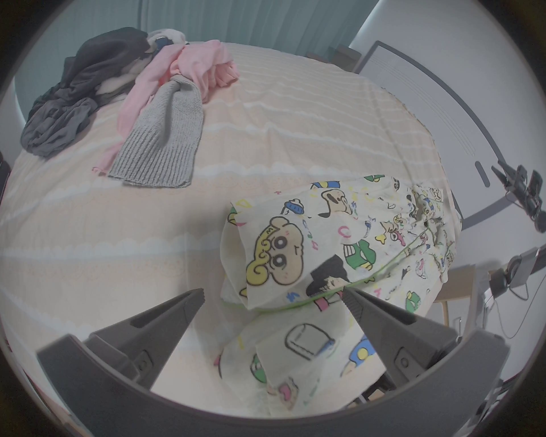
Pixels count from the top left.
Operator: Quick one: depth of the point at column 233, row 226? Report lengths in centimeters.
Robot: Close to 11.8 centimeters.
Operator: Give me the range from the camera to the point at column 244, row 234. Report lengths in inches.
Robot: Somewhere near 4.2 inches.
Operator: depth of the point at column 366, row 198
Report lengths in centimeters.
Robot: It's about 17.8 centimeters away.
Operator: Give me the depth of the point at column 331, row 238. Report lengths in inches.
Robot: It's about 5.2 inches away.
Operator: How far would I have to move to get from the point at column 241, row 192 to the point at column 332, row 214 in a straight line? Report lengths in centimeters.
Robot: Estimated: 9.5 centimeters.
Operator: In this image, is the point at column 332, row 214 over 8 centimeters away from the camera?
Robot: yes
